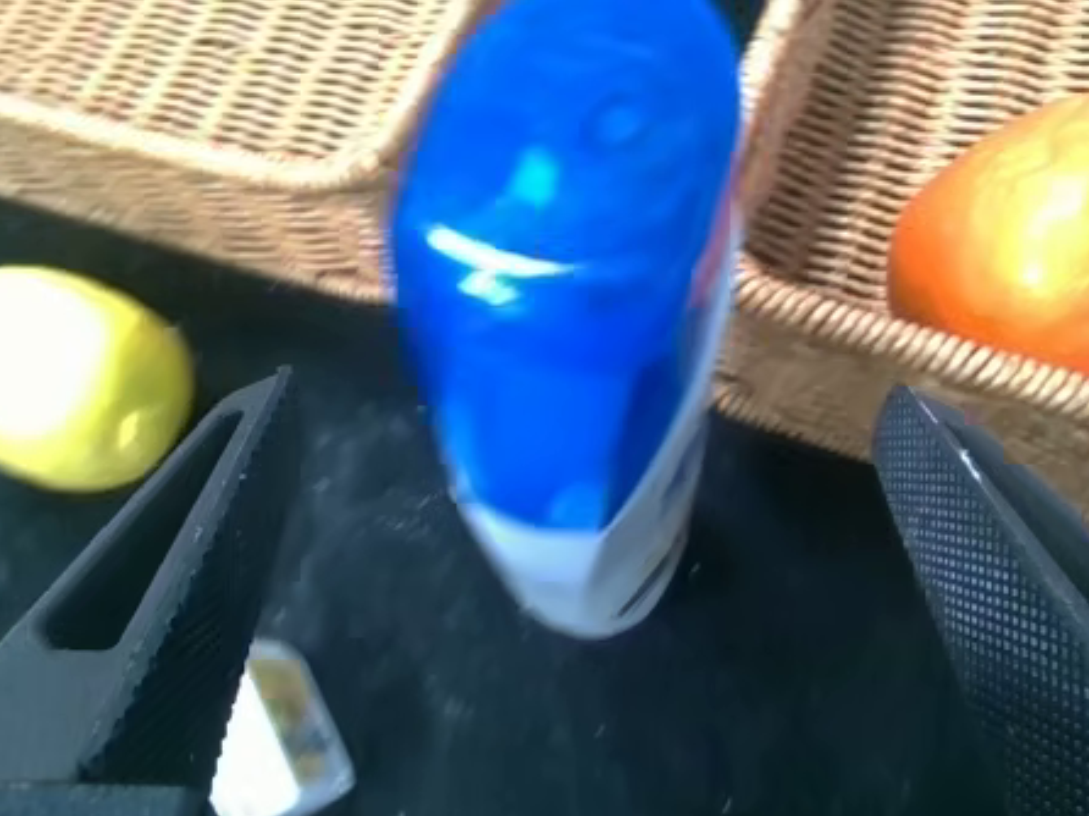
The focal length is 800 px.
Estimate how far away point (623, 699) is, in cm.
21.3
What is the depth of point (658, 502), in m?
0.113
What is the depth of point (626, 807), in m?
0.204
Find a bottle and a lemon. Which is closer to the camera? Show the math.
Bottle: at (565, 230), depth ≈ 7.1 cm
Lemon: at (50, 370), depth ≈ 21.7 cm
Comparison: 7.1 < 21.7
Answer: bottle
